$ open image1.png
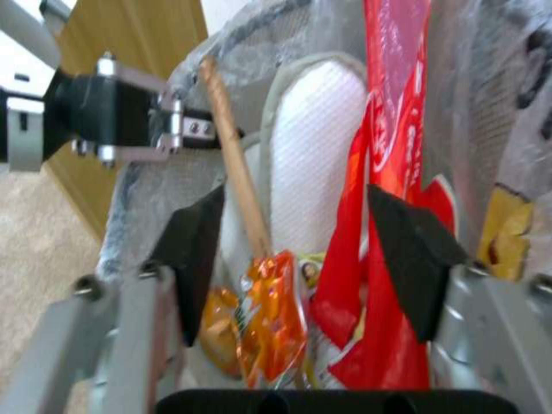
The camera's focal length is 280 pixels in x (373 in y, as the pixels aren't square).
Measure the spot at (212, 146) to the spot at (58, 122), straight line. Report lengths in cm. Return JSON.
{"value_cm": 9.8}
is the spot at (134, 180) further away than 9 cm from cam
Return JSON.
{"value": true}
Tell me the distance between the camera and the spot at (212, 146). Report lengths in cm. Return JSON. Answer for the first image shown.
{"value_cm": 22.3}
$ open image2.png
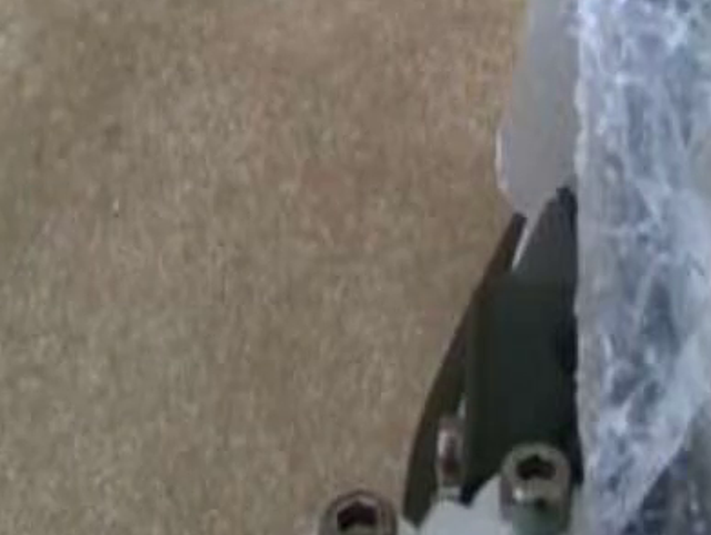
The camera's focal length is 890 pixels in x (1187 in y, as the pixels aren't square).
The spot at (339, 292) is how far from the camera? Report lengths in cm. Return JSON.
{"value_cm": 39.1}
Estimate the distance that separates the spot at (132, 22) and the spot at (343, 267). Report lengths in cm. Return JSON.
{"value_cm": 12.5}
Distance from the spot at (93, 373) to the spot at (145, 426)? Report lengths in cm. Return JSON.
{"value_cm": 2.5}
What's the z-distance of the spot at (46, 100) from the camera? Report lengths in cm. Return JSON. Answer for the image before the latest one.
{"value_cm": 15.2}
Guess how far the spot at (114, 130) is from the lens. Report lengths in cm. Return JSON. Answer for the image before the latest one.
{"value_cm": 16.0}
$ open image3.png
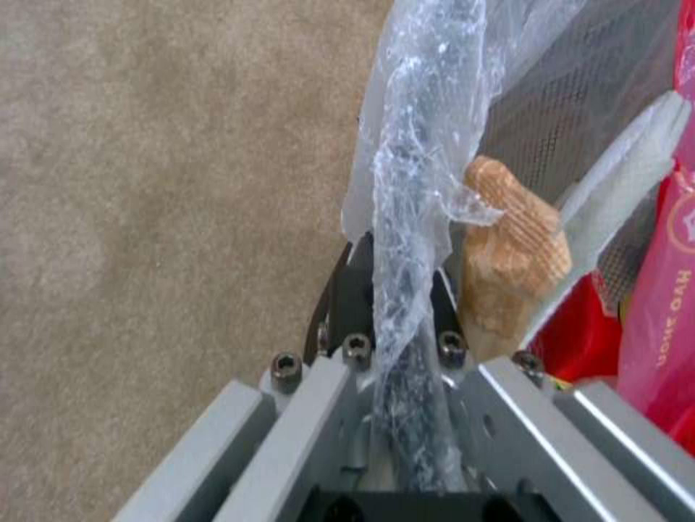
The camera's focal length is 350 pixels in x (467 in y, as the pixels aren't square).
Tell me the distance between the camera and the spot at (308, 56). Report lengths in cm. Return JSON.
{"value_cm": 52.0}
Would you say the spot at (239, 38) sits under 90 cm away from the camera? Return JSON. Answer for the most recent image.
{"value": true}
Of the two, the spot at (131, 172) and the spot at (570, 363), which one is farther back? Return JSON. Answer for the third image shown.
{"value": "spot at (131, 172)"}
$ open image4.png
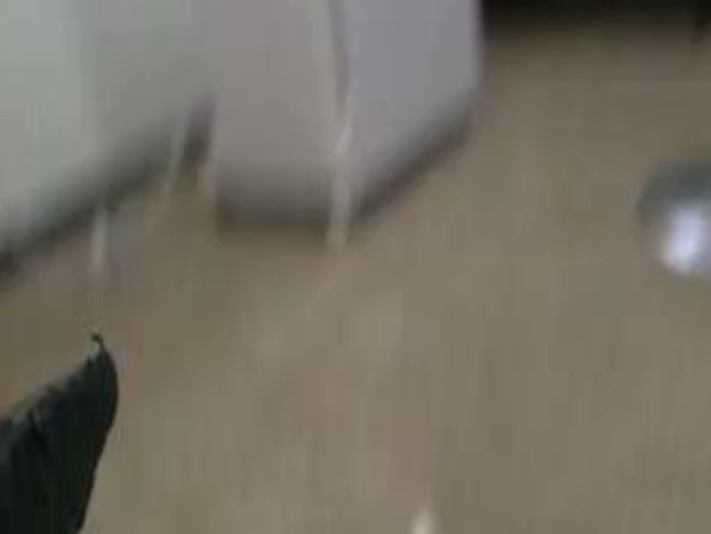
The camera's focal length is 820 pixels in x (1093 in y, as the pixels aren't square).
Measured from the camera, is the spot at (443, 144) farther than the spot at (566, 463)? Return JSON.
{"value": true}
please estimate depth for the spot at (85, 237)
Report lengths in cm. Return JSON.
{"value_cm": 145.1}
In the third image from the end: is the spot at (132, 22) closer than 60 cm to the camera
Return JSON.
{"value": true}
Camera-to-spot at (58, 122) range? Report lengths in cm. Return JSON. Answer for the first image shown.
{"value_cm": 16.1}
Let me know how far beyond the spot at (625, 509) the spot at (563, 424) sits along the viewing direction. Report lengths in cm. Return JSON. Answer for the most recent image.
{"value_cm": 11.0}
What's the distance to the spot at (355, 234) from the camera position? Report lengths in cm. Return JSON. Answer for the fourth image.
{"value_cm": 129.4}
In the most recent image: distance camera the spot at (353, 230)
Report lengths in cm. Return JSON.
{"value_cm": 130.7}
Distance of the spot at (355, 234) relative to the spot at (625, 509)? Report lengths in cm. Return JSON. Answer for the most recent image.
{"value_cm": 65.9}
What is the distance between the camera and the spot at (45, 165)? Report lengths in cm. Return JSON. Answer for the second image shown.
{"value_cm": 39.3}
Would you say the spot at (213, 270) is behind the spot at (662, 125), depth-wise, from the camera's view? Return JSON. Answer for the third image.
{"value": true}
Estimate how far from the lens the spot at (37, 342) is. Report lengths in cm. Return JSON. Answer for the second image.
{"value_cm": 37.1}
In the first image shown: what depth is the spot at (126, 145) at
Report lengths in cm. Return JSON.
{"value_cm": 16.9}
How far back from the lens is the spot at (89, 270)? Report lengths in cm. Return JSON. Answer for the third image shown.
{"value_cm": 35.3}
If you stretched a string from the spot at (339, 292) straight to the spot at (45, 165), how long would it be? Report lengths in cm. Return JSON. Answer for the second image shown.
{"value_cm": 12.7}
